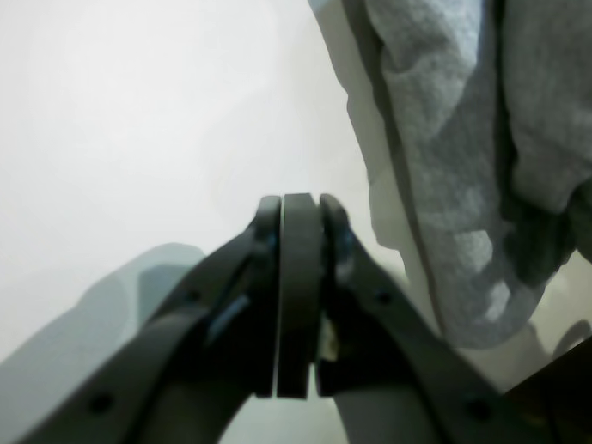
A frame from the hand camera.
The T-shirt located at (447, 149) is how far from the camera, in cm?
18.1
Report the depth value at the spot at (53, 16). Report lengths in cm.
14.5
What's the depth of the spot at (466, 270) in this frame, in cm?
19.4
